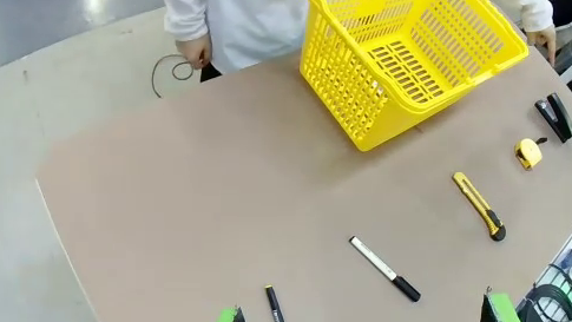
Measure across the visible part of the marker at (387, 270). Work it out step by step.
True size ~ 13.7 cm
Edge pixels: (352, 237), (418, 299)
Size in pixels = sqrt((418 - 352)**2 + (299 - 237)**2) = 91 px
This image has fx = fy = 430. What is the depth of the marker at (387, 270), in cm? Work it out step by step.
Distance = focal length * true size / size in pixels = 430 * 13.7 / 91 = 64.7 cm
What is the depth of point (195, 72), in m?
1.72
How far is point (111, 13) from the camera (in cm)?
170.0
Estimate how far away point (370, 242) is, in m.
0.63
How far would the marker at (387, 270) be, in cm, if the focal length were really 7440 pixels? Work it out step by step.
Distance = focal length * true size / size in pixels = 7440 * 13.7 / 91 = 1120.1 cm
